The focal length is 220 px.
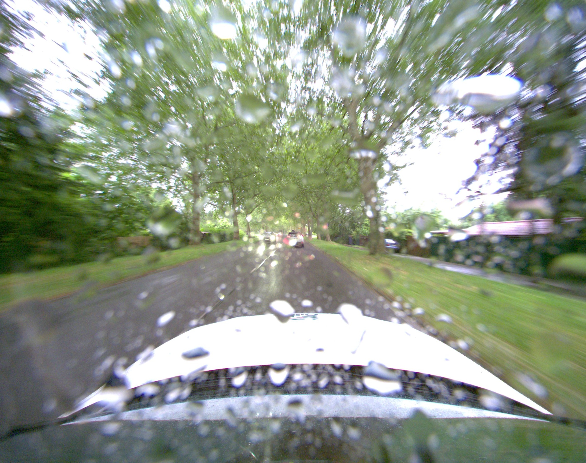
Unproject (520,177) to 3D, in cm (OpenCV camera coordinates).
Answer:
(751, -174, 737)

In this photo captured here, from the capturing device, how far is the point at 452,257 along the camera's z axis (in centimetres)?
1514

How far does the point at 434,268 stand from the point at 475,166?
838 cm

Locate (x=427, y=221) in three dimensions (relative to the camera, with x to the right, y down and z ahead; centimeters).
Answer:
(1567, -98, 2643)

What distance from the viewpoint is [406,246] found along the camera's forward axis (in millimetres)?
21773

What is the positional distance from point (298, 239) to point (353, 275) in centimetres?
1309

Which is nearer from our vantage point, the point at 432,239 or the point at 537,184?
the point at 537,184

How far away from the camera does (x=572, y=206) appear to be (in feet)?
24.8

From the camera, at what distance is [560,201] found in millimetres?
7440

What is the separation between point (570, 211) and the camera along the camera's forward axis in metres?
7.86

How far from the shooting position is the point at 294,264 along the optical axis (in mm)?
9896

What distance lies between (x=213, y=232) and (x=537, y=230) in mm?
43050

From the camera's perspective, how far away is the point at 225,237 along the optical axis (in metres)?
44.0

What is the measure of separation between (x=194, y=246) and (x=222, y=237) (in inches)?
1009

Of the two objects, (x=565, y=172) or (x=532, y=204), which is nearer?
(x=565, y=172)

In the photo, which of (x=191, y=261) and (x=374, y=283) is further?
(x=191, y=261)

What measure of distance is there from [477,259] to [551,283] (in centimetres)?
613

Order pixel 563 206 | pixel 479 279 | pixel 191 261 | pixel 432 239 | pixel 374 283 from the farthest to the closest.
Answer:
pixel 432 239
pixel 191 261
pixel 563 206
pixel 479 279
pixel 374 283

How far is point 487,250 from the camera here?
1236cm

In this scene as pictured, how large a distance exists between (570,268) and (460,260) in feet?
19.1

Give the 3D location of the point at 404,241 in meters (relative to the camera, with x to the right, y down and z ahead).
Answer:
(10.76, 1.07, 21.93)

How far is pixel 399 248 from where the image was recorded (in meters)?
22.1

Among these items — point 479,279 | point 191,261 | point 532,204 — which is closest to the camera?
point 479,279
